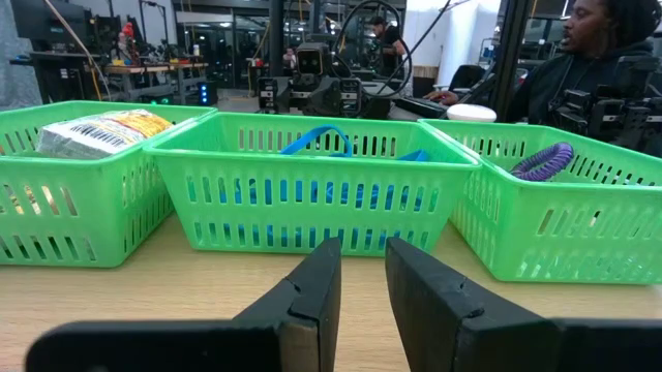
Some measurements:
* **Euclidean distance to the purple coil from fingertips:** 20.2 cm
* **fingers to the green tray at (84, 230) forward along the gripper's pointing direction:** 3.5 cm
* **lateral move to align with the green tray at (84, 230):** left by 12.0 cm
